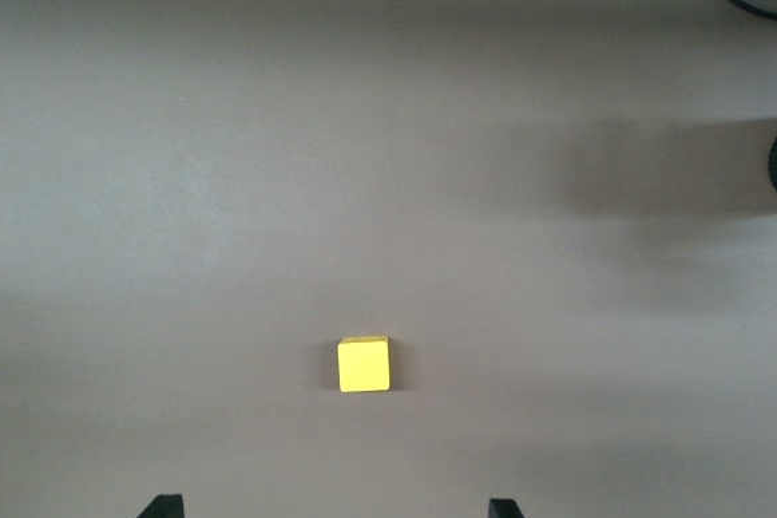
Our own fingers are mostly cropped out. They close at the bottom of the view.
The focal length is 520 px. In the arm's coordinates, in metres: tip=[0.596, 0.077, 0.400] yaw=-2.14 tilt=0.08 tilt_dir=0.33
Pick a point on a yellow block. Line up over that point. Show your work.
Yellow block: at (364, 355)
Going straight down, the gripper lands at: (383, 359)
Error right in the image ≈ -0.019 m
Error up in the image ≈ 0.004 m
Image right, in the arm's axes = (cos(yaw), sin(yaw)) = (cos(-2.14), sin(-2.14)) = (-0.539, -0.842)
Image up, in the arm's axes = (-sin(yaw), cos(yaw)) = (0.842, -0.539)
Move = error right × image right + error up × image up = -0.019 × (-0.539, -0.842) + 0.004 × (0.842, -0.539) = (0.014, 0.014) m
New position = tip + move = (0.596, 0.077) + (0.014, 0.014) = (0.610, 0.091) m
Distance to move = √(0.014² + 0.014²) = 0.01980 m
Lined up already (within 0.02 m)? 0.01980 < 0.02, so yes
